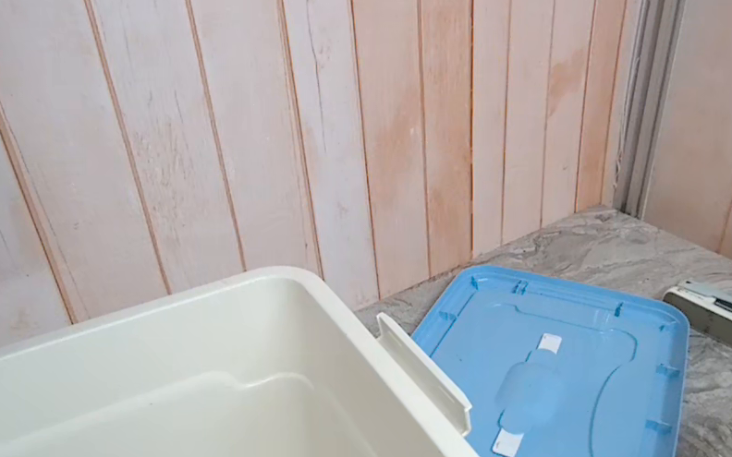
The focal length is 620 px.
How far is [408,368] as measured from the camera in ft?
1.113

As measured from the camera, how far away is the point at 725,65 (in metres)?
0.741

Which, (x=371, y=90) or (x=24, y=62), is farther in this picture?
(x=371, y=90)

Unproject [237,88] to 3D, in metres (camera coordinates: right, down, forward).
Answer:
(-0.101, -0.101, 0.539)

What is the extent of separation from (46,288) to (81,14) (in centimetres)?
18.6

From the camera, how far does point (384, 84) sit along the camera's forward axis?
0.617 metres

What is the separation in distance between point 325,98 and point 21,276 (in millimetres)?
279

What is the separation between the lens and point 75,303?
0.510m

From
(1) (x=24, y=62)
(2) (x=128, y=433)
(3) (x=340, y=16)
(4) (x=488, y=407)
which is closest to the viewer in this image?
(2) (x=128, y=433)

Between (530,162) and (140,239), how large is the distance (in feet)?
1.501

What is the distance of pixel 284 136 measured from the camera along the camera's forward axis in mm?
574

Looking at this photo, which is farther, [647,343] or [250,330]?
[647,343]

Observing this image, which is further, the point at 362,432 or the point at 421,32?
the point at 421,32

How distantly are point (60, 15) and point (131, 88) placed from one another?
5.9 centimetres

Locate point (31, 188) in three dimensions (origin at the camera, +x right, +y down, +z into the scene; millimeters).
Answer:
(-235, -21, 475)

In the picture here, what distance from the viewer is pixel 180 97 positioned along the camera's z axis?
0.517 m

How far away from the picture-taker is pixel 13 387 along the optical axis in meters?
0.350

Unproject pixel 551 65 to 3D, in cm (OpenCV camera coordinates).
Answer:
(21.6, -17.0, 73.6)

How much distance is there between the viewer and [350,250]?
2.126 feet

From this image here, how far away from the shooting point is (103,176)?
0.498 meters

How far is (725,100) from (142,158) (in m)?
0.660

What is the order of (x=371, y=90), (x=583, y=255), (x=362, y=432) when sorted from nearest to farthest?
1. (x=362, y=432)
2. (x=371, y=90)
3. (x=583, y=255)

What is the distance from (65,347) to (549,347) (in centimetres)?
41.4
